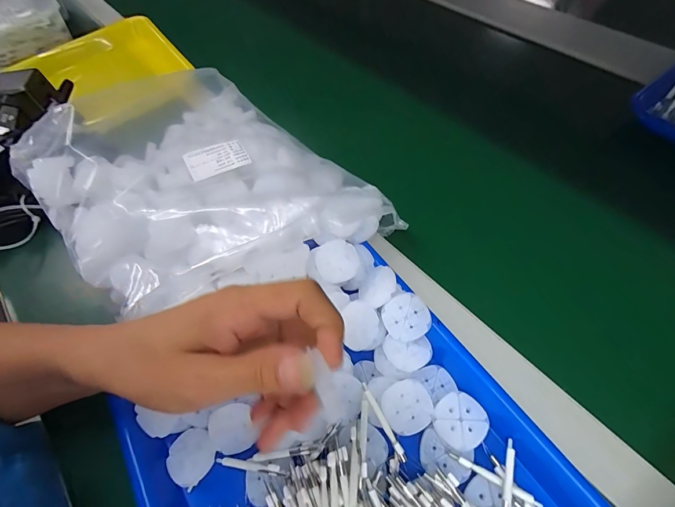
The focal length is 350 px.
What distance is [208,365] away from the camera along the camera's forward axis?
0.171 meters

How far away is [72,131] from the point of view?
0.387 metres

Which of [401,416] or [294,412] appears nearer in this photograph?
[294,412]

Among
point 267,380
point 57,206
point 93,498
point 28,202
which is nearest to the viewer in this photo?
point 267,380

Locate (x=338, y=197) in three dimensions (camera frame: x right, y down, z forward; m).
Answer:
(0.001, -0.049, 0.313)

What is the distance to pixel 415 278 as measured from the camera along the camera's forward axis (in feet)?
1.134

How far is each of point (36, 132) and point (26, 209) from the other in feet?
0.292

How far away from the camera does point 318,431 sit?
0.253m

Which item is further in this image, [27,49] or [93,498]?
[27,49]

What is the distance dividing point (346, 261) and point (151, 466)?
0.701ft

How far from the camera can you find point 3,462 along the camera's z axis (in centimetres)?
23.9

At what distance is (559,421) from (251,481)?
0.236 m

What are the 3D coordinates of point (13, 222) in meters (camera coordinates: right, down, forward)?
(-0.373, -0.036, 0.408)

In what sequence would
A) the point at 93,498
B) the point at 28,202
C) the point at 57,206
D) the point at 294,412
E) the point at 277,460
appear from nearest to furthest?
the point at 294,412, the point at 277,460, the point at 93,498, the point at 57,206, the point at 28,202

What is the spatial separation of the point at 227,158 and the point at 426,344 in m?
0.264

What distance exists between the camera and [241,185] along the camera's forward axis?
33.1cm

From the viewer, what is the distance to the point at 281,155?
1.254 feet

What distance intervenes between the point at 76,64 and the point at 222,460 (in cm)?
75.5

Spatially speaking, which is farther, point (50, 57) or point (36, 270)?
point (50, 57)

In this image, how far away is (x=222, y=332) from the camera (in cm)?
17.5

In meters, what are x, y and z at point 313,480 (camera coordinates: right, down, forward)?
(-0.016, 0.151, 0.236)

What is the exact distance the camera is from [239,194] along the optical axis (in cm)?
31.8

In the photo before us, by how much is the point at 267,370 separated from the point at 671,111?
0.499m
